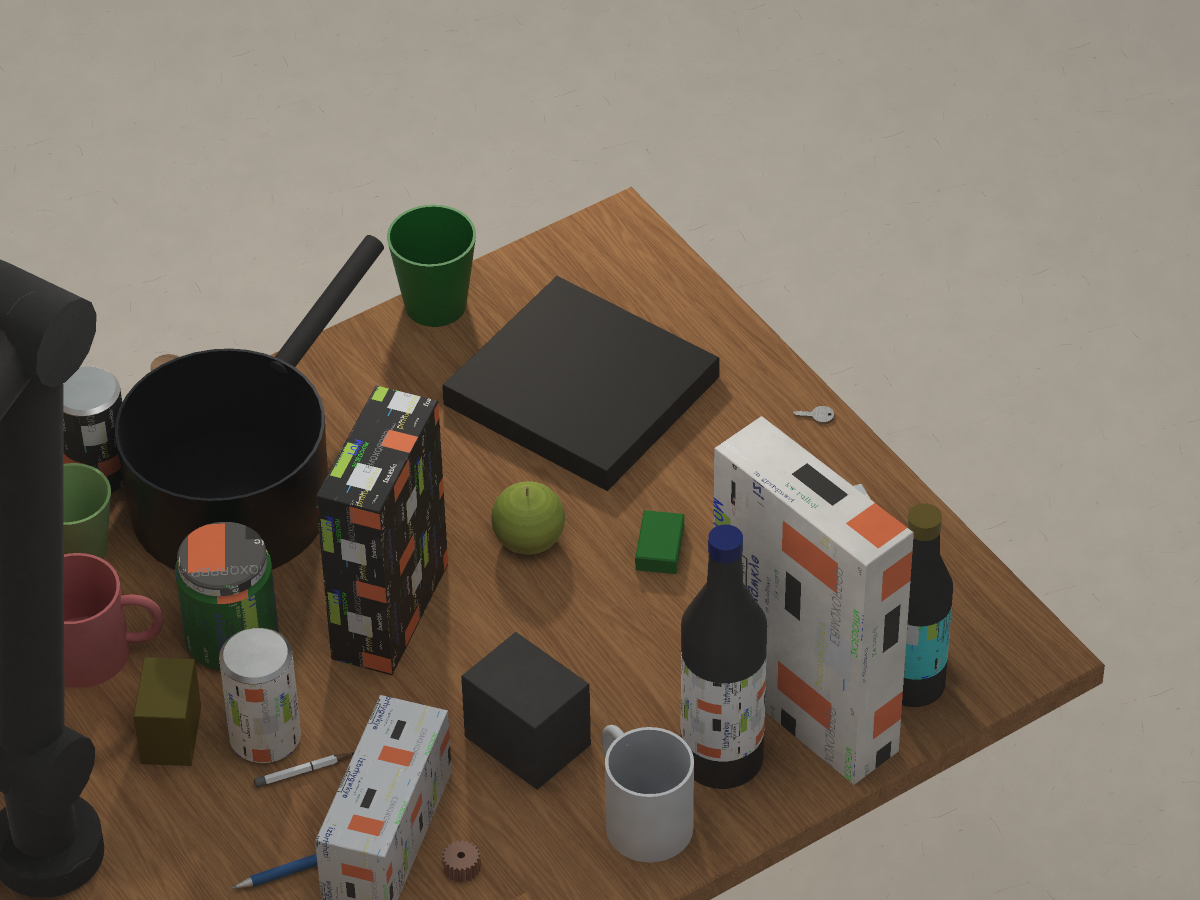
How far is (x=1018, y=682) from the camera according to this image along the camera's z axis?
3.666 m

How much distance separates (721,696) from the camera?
348.8 cm

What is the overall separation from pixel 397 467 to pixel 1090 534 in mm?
1650

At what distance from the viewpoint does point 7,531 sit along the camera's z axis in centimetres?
324.7

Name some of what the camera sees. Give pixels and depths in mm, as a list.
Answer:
- cup (433, 262): 4016 mm
- box (384, 802): 3464 mm

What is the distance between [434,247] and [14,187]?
5.226 feet

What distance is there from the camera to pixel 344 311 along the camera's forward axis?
5.279m

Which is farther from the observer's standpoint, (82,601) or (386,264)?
(386,264)

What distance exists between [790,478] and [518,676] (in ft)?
1.070

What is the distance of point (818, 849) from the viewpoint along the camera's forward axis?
4.653 meters

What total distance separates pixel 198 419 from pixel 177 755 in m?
0.412

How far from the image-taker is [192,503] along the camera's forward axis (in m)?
3.685

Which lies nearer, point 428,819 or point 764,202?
point 428,819

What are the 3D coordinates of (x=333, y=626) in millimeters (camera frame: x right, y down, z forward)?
(-248, 164, 3657)

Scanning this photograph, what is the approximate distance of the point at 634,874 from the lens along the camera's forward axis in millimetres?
3519

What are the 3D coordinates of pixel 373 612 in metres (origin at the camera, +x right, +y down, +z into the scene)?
(-0.208, 0.149, 3.621)

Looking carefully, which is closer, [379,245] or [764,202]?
[379,245]

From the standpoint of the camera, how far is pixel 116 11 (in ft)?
18.721
